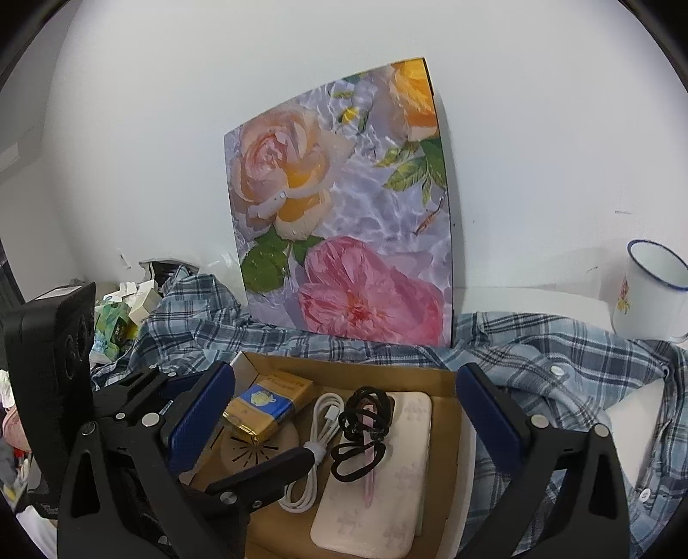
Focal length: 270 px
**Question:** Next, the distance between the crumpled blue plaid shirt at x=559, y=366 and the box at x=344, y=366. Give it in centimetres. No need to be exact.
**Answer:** Somewhere around 19 cm.

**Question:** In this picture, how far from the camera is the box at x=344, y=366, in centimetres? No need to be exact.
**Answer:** Depth: 23 cm.

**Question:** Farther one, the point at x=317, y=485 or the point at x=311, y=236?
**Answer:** I think the point at x=311, y=236.

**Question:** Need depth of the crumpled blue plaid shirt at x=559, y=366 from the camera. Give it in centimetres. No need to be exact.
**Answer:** It's about 15 cm away.

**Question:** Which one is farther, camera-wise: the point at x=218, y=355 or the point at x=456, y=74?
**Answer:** The point at x=218, y=355.

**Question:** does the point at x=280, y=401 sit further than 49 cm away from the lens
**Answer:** no

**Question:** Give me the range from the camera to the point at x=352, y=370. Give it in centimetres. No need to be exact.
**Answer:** Estimated at 23 cm.

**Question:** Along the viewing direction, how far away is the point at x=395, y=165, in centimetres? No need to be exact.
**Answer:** About 23 cm from the camera.

